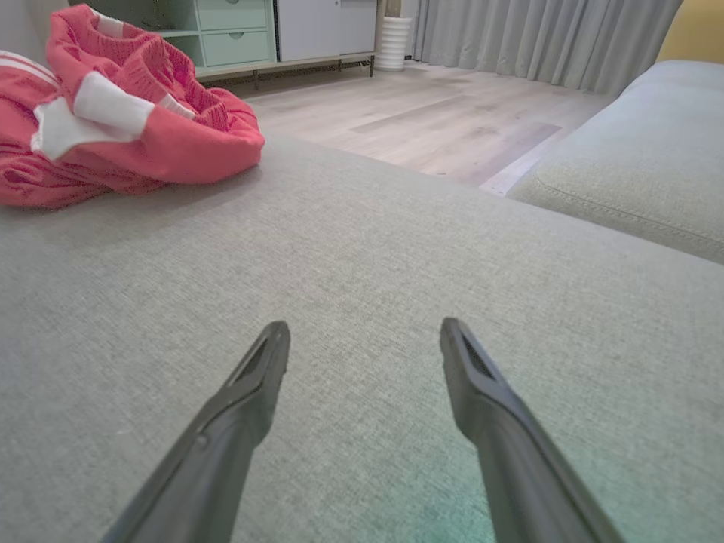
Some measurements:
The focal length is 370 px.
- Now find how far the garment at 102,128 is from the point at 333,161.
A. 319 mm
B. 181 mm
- B
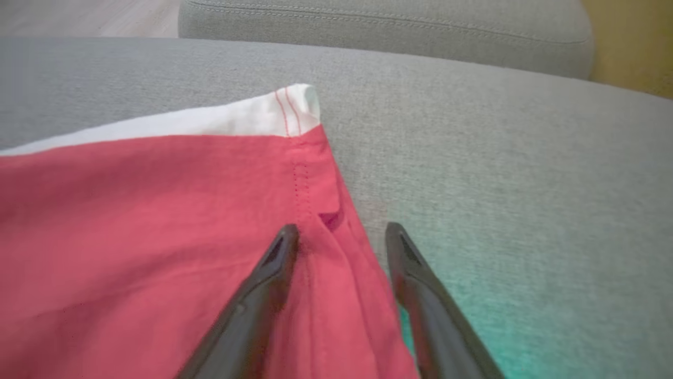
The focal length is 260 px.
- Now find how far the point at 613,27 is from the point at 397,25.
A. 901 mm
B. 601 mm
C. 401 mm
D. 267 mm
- D
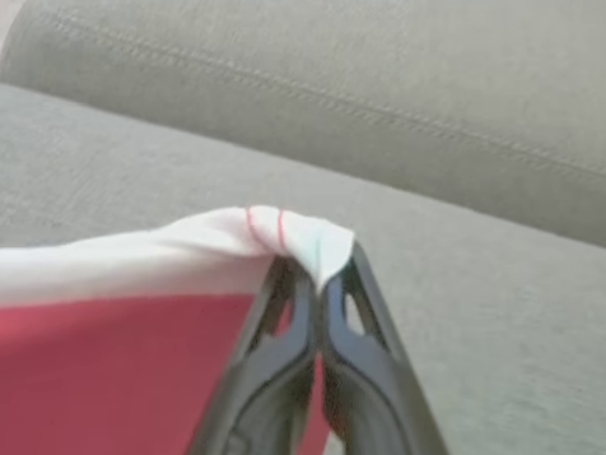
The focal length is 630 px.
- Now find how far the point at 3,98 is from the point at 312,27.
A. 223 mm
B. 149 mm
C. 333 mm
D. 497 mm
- A
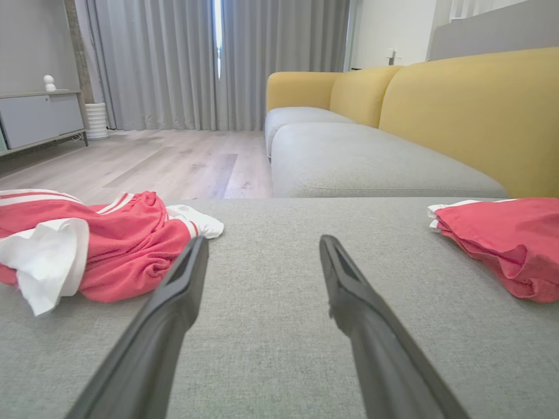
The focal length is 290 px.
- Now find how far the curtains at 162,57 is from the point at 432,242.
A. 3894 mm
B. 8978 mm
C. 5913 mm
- A
